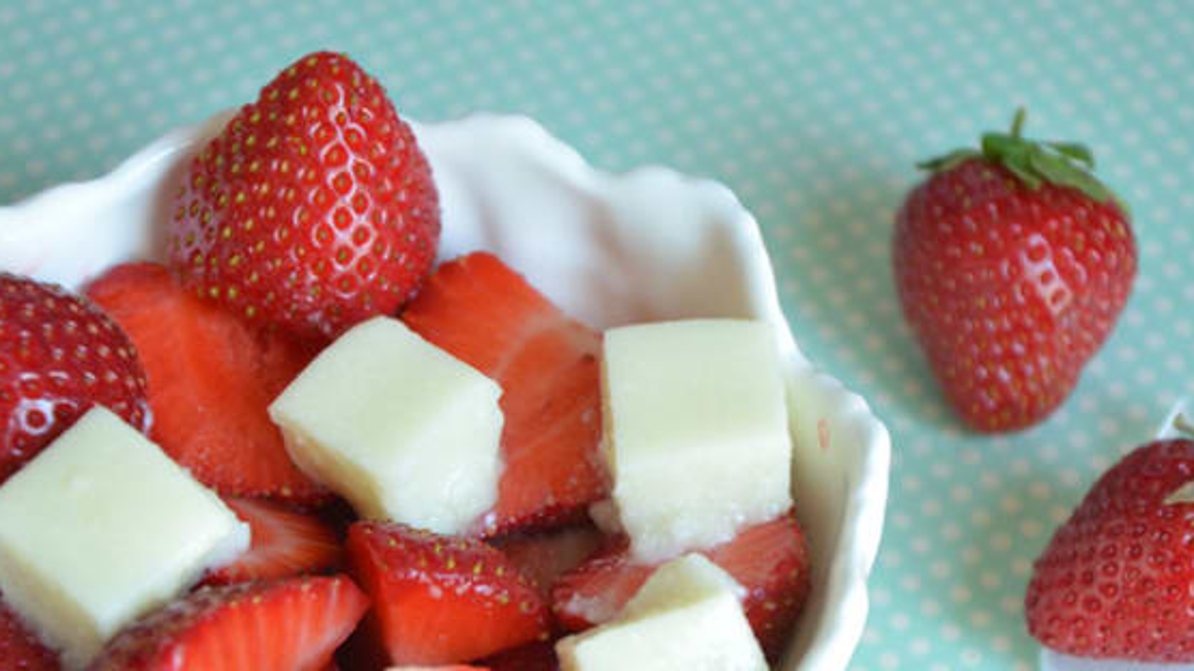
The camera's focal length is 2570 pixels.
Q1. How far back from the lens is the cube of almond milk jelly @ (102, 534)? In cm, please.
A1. Around 26.8 centimeters.

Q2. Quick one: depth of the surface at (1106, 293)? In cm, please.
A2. Around 33.9 centimeters.

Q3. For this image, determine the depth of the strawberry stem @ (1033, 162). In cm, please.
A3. Around 33.7 centimeters.

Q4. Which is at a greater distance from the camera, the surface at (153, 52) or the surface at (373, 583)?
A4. The surface at (153, 52).

